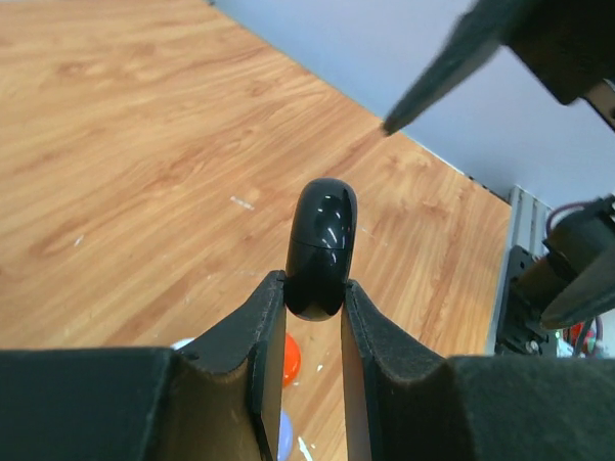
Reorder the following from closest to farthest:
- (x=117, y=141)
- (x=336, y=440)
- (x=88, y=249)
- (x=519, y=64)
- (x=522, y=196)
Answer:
(x=336, y=440)
(x=88, y=249)
(x=117, y=141)
(x=519, y=64)
(x=522, y=196)

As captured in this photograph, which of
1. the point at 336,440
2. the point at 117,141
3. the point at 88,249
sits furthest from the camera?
the point at 117,141

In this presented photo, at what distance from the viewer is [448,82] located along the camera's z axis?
136 mm

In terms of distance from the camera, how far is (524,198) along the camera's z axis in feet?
2.322

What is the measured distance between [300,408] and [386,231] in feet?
0.819

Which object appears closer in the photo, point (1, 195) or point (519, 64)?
point (1, 195)

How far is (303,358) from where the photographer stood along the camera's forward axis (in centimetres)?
32.4

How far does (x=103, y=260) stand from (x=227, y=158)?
19.1 centimetres

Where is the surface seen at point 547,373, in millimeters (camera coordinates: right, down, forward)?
(20, 12, 32)

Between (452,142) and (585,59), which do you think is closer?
(585,59)

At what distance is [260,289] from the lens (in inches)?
5.00

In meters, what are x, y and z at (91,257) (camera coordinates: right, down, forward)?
(-0.168, 0.021, 0.313)

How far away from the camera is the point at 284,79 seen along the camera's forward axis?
0.656 metres

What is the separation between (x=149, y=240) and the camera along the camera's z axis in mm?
344

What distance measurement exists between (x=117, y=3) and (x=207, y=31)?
0.136 metres

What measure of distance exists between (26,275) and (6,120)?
18.0cm

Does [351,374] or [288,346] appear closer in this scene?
[351,374]

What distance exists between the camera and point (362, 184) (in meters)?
0.533

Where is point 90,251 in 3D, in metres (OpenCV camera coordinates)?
(-0.171, 0.017, 0.316)

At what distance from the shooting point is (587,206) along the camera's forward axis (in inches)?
16.16

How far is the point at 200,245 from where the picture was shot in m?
0.361

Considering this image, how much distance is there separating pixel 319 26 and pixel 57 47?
18.21 inches

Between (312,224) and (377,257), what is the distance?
33.6 centimetres
